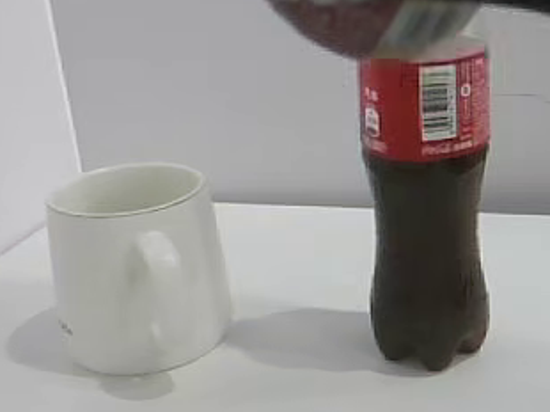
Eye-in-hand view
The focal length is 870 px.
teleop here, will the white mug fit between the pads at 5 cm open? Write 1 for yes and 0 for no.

0

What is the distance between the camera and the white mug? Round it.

44 cm

